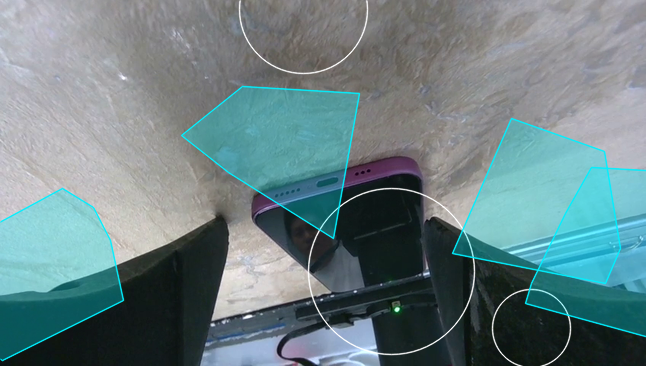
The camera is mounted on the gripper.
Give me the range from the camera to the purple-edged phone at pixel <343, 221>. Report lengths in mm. 149 mm
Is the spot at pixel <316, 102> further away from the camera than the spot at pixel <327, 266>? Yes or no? no
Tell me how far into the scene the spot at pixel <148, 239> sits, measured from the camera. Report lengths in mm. 156 mm
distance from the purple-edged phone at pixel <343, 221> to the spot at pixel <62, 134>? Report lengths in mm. 104 mm
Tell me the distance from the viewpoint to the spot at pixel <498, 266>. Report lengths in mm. 87 mm
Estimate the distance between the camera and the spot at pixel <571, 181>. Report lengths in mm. 167 mm
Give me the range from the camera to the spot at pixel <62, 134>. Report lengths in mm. 92 mm
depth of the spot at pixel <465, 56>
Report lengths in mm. 88 mm
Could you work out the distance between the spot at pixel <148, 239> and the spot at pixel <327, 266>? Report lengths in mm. 97 mm
